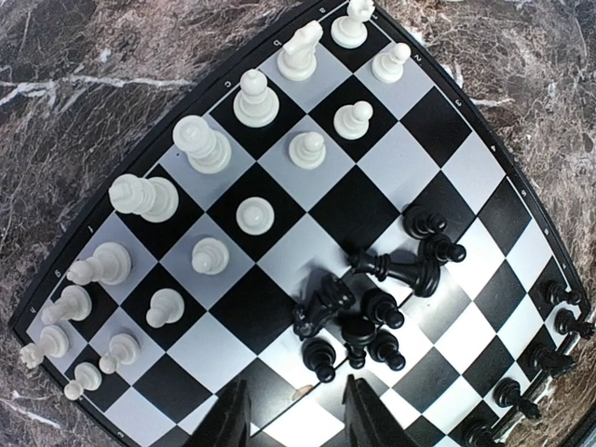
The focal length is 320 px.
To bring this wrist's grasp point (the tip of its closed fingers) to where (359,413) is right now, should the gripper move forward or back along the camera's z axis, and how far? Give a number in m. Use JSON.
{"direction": "back", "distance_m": 0.022}

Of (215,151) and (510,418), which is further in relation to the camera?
(510,418)

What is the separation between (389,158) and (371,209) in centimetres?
2.6

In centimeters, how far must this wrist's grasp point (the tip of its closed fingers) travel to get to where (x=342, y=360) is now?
5.8

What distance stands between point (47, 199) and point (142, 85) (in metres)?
0.085

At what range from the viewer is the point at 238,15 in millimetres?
151

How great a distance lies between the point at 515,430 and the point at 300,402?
0.645ft

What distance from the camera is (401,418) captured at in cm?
14.9

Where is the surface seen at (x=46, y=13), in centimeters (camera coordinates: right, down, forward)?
(-16.7, -14.4, 14.0)

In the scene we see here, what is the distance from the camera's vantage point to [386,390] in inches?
5.78

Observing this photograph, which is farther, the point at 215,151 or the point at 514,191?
the point at 514,191

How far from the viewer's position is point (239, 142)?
0.137 m

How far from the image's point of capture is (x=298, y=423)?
144 mm

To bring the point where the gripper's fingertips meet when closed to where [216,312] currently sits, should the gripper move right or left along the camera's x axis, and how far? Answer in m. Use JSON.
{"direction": "left", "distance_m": 0.036}

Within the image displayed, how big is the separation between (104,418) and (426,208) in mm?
206

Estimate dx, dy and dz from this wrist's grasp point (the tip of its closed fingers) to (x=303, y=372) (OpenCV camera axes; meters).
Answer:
(0.004, 0.017, 0.051)

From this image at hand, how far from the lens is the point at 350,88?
0.140m

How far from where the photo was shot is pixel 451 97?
144mm

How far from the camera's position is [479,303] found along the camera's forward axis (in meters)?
0.149

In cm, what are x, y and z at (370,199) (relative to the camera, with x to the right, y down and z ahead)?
(3.7, -1.1, 14.2)

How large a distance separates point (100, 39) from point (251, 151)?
0.124 meters

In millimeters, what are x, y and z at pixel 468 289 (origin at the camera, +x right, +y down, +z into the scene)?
(94, 34, 148)

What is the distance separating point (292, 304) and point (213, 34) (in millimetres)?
146

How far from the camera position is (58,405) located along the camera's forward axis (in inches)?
5.95
